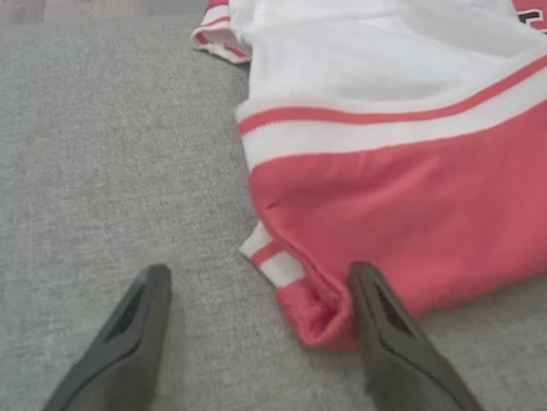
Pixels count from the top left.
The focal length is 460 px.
Camera-to-hem at (313, 319) range?
A. 8.3 in
B. 3.8 in
C. 0.8 in
D. 1.7 in
-> B
What is the distance between the camera and the spot at pixel (133, 410)?
A. 1.8 in
B. 4.9 in
C. 3.0 in
-> C
which is deeper the spot at pixel (68, 163) or the spot at pixel (400, 224)
A. the spot at pixel (400, 224)
B. the spot at pixel (68, 163)
-> B
Need to know the nearer one: the spot at pixel (336, 11) or the spot at pixel (380, 192).
A. the spot at pixel (380, 192)
B. the spot at pixel (336, 11)
-> A
Find the distance between the spot at pixel (52, 359) and the camera.
A. 5.2 in
B. 3.4 in
-> B
How far away from the viewer does the spot at pixel (177, 91) sit?
A. 10.8 in
B. 6.7 in
C. 4.2 in
D. 17.3 in
-> B
